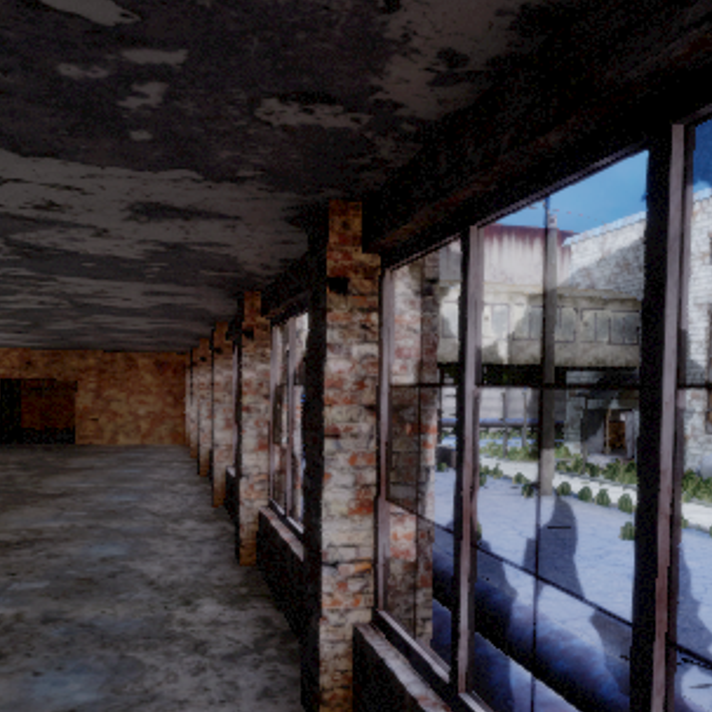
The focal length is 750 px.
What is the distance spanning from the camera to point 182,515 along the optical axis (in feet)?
39.4

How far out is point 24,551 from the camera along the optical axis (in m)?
9.30

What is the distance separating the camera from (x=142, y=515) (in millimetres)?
11957

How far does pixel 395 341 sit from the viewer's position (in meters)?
4.53

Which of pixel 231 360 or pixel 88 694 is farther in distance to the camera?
pixel 231 360

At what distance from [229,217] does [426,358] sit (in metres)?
1.61

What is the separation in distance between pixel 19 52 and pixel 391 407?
2.58 m

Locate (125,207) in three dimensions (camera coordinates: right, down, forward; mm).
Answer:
(-1430, -896, 4821)

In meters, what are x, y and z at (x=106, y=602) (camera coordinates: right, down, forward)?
(-2.39, 2.40, 7.12)

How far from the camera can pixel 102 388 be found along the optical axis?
85.4 feet

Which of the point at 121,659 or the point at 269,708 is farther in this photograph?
the point at 121,659

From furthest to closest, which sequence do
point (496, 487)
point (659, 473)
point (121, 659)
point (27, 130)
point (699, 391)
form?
point (699, 391), point (496, 487), point (121, 659), point (27, 130), point (659, 473)

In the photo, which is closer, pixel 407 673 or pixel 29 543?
pixel 407 673

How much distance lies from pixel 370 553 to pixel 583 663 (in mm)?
2334

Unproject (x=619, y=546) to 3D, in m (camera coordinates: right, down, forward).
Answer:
(5.74, 4.20, 15.93)

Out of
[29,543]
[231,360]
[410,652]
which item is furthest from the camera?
[231,360]

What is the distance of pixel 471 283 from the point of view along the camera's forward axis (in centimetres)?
321

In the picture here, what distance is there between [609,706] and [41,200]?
16.5 feet

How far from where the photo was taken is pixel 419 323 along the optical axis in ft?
15.0

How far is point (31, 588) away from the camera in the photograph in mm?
7579

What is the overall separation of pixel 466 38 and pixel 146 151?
1.82m

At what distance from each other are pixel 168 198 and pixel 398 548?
250 centimetres

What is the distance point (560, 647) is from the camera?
233 inches
